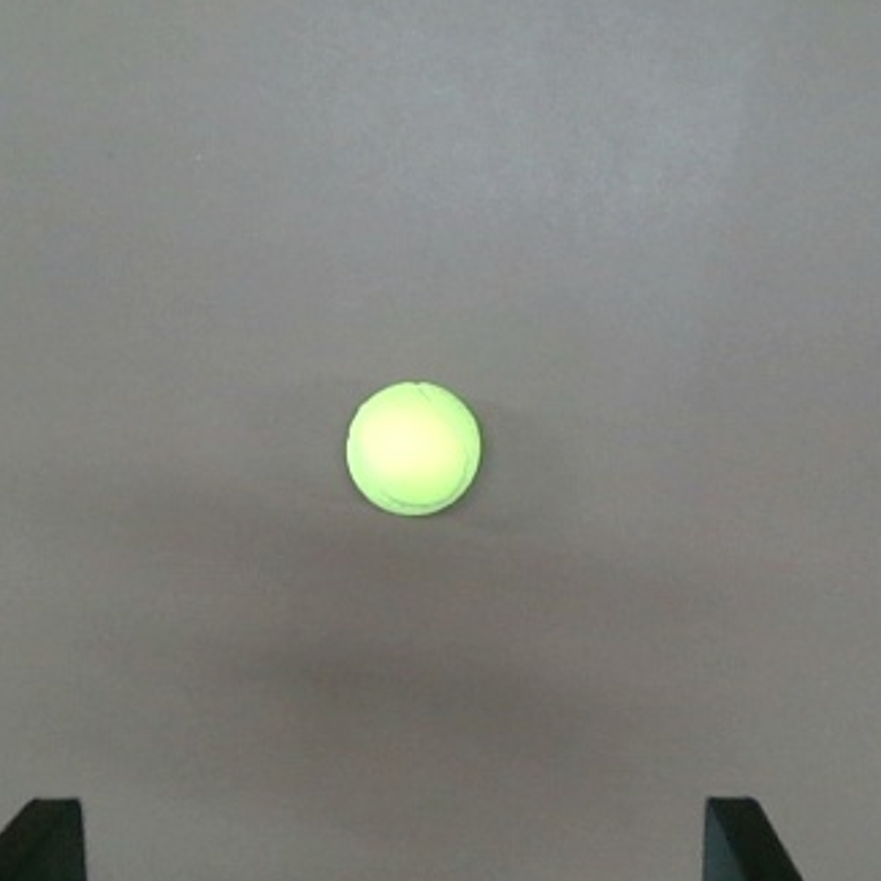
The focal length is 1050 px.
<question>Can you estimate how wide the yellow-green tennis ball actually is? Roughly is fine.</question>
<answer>65 millimeters</answer>
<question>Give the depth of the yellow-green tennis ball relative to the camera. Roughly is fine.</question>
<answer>501 millimeters</answer>
